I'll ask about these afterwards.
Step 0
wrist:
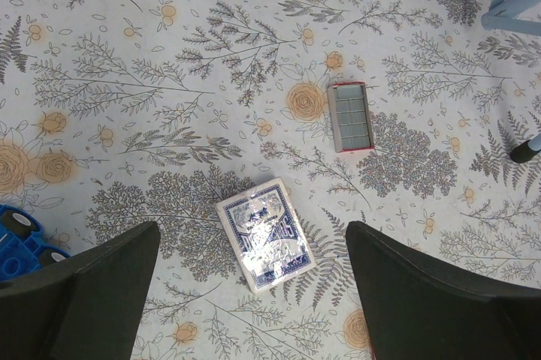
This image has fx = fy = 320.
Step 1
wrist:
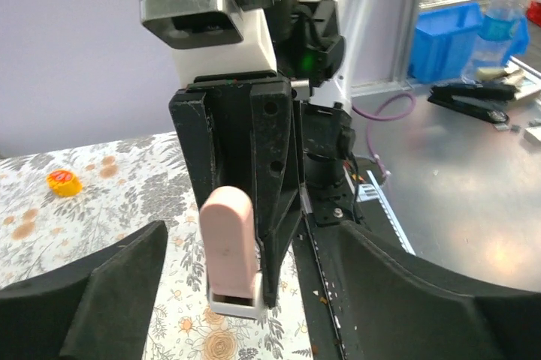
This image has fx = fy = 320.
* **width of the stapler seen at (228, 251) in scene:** 1 inch
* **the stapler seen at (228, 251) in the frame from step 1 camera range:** 6 inches
